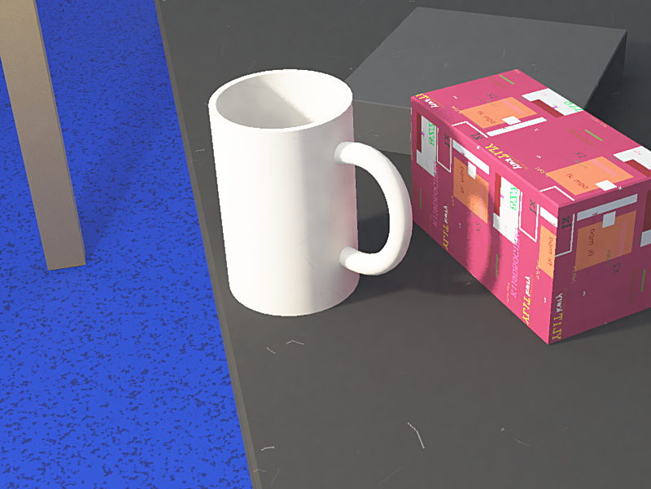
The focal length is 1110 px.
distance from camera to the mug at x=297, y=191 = 49.8 cm
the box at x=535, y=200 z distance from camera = 48.1 cm
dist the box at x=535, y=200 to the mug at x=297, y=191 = 10.5 cm
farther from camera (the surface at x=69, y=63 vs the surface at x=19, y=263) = the surface at x=69, y=63
